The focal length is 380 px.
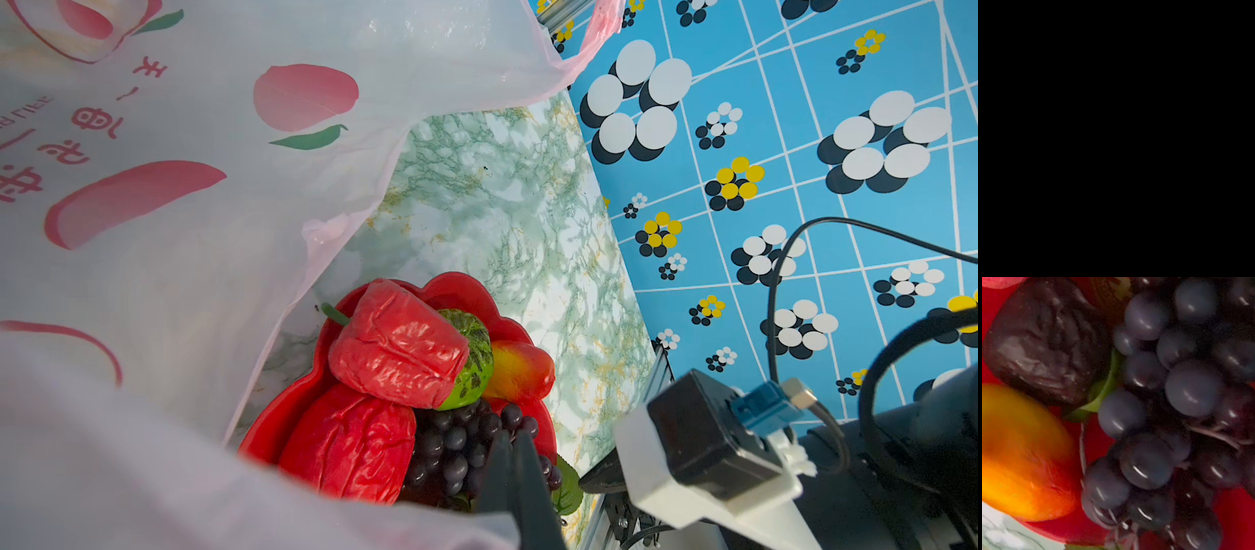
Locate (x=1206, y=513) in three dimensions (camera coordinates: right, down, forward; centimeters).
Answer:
(3.1, 3.6, 17.4)

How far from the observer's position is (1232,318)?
0.504ft

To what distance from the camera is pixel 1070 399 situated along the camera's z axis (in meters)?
0.171

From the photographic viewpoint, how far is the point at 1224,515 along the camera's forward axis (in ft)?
0.645

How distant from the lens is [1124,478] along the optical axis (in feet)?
0.506

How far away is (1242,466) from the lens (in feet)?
0.547

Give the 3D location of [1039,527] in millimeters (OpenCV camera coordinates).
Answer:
(-41, 54, 195)

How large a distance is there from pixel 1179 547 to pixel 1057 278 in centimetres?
11.7

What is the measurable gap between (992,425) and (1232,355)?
0.286 ft

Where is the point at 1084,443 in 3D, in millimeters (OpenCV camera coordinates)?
(-17, 12, 179)

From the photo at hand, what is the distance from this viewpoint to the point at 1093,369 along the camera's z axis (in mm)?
167

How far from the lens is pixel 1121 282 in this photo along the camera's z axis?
0.190 metres

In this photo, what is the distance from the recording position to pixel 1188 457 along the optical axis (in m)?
0.177

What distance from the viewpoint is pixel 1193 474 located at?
0.599ft

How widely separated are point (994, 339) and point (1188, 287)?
78 mm
